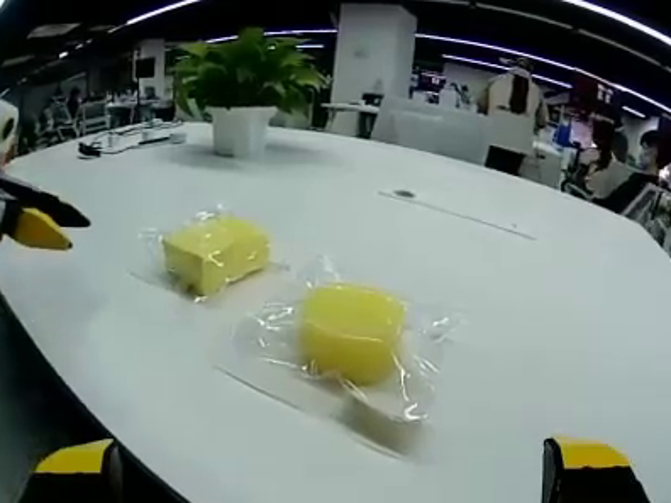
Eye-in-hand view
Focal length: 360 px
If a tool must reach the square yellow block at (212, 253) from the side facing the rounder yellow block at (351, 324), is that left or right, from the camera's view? right
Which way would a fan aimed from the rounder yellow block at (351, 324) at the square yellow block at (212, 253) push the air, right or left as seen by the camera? left
